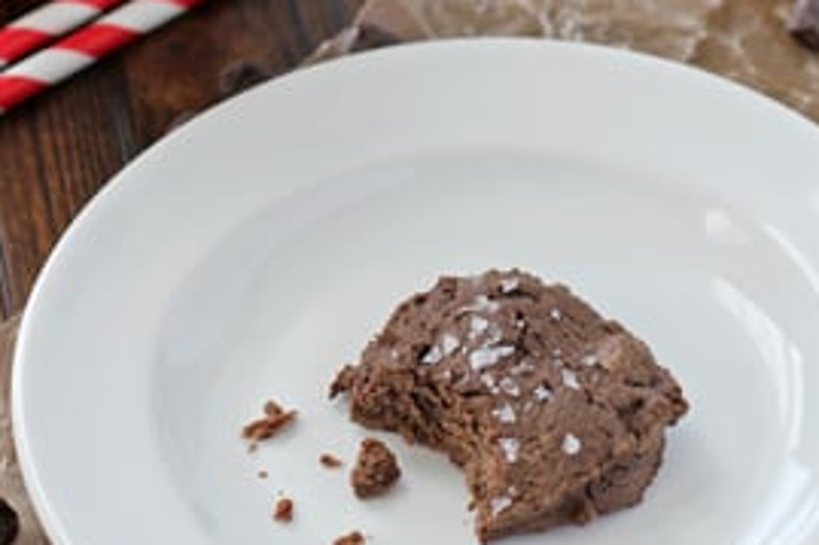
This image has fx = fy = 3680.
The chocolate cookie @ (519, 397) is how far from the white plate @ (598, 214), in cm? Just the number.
6.2
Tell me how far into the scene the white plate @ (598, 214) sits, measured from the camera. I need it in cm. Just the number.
69.9
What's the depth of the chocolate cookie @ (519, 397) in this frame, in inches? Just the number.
25.5
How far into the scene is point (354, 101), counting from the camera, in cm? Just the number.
70.6
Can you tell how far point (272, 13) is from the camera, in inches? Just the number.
29.9
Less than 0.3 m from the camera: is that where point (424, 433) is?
no
